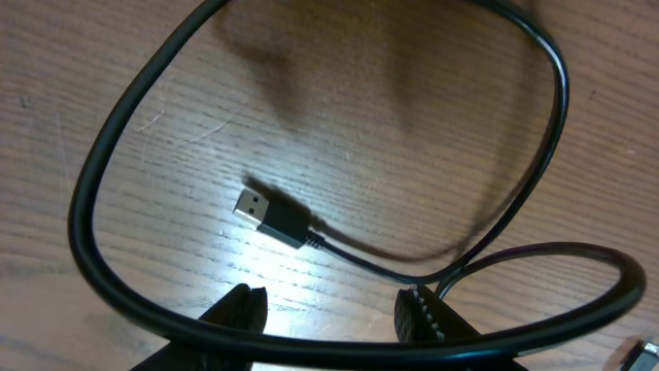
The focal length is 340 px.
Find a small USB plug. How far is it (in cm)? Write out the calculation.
Position in the image: (280, 220)
Edges: (239, 199), (309, 231)
Size in the image = sqrt((309 - 239)^2 + (231 - 199)^2) = 77 px
Actual size ≈ 3.4 cm
Depth = focal length * actual size / size in the image = 340 * 3.4 / 77 = 15.0 cm
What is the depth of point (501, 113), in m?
0.14
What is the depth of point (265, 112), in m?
0.14
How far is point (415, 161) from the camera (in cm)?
14.9
